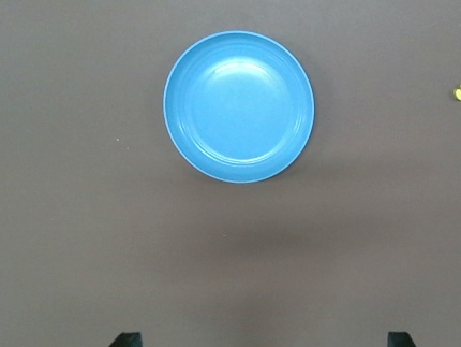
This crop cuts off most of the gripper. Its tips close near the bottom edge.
to reach the blue plate at pixel column 238, row 98 do the jaws go right?
a. No
b. Yes
Answer: a.
Teleop check — nudging the hand 90 cm forward, would it still be short of the blue plate at pixel column 238, row 98?
a. No
b. Yes
Answer: a.
